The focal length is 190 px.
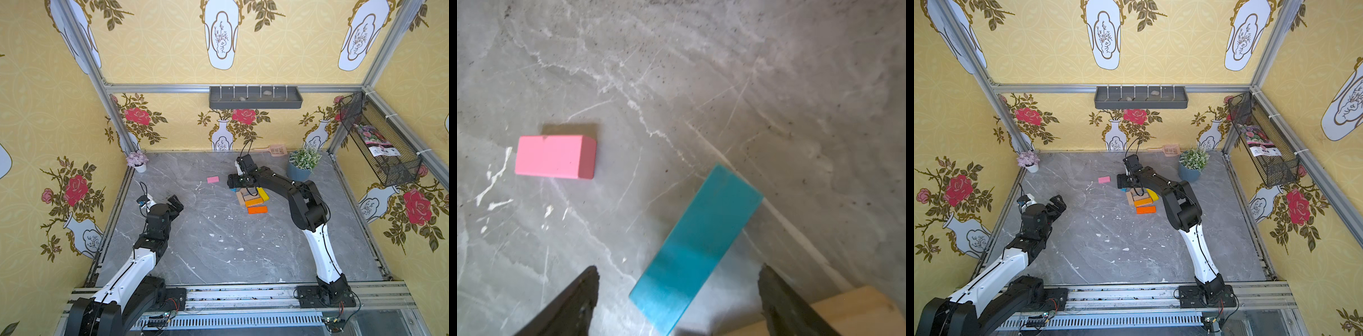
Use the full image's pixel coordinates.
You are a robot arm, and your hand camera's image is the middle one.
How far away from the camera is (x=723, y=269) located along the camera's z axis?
0.370ft

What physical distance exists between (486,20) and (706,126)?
10.48 inches

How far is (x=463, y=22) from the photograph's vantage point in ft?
0.67

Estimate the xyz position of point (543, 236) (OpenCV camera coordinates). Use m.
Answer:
(-0.111, 0.052, 0.148)

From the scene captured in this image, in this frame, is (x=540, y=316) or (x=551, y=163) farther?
(x=551, y=163)

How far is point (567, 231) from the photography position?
0.14 meters

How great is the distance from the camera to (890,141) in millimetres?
102

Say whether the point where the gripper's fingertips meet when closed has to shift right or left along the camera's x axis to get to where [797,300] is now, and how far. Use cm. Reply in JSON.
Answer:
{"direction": "right", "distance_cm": 4.8}

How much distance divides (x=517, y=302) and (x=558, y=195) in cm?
8.7

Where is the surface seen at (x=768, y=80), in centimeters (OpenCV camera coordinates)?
(5.4, -5.1, 12.0)

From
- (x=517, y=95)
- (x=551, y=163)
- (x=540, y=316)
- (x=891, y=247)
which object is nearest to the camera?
(x=540, y=316)

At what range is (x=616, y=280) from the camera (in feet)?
0.42

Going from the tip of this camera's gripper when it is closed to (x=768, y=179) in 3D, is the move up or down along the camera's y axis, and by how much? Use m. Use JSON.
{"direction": "up", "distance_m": 0.045}

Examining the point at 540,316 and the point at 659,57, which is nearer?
the point at 540,316

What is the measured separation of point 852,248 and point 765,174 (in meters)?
0.05

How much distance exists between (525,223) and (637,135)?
0.12 meters

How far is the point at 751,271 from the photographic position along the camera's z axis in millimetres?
109

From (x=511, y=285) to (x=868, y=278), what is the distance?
24.2cm

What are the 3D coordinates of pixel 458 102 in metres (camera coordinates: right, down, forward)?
(-0.236, -0.065, 0.192)

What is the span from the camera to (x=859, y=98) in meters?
0.11

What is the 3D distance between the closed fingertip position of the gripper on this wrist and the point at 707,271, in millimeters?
17

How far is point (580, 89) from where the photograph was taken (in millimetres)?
155

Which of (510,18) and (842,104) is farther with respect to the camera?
(510,18)

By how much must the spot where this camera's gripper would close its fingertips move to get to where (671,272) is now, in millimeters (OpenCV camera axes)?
(-3, 1, 6)

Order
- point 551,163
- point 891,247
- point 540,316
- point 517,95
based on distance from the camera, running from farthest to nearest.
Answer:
point 517,95, point 551,163, point 891,247, point 540,316

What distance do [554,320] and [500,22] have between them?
0.27m

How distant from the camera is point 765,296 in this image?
0.09m
